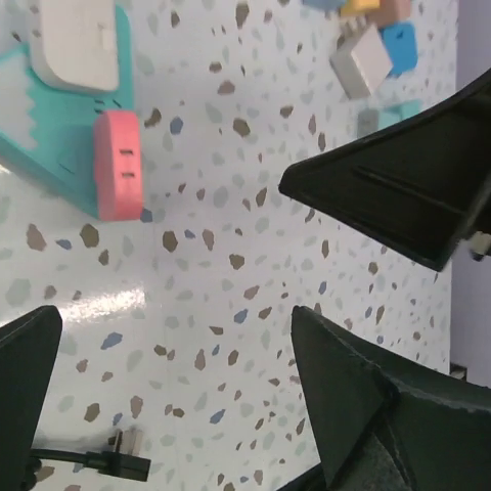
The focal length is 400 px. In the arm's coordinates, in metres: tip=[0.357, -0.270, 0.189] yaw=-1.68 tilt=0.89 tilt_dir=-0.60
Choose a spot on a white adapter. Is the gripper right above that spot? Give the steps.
White adapter: at (74, 56)
Spot straight below the gripper: (61, 261)
Gap right in the image ≈ -0.005 m, ignoring height (the point only appears right of the landing spot because of the viewpoint)
Gap up in the image ≈ 0.129 m
Image right, in the arm's axes = (cos(yaw), sin(yaw)) = (cos(-1.68), sin(-1.68)) = (-0.109, -0.994)
Image up, in the arm's axes = (-sin(yaw), cos(yaw)) = (0.994, -0.109)
Move = gap right * image right + gap up * image up = -0.005 * (-0.109, -0.994) + 0.129 * (0.994, -0.109) = (0.129, -0.009) m
New position = tip + move = (0.357, -0.270) + (0.129, -0.009) = (0.486, -0.279) m
Length of the move = sqrt(0.129^2 + (-0.009)^2) = 0.129 m
Lined up (within 0.02 m)? 0.129 >= 0.02, so no
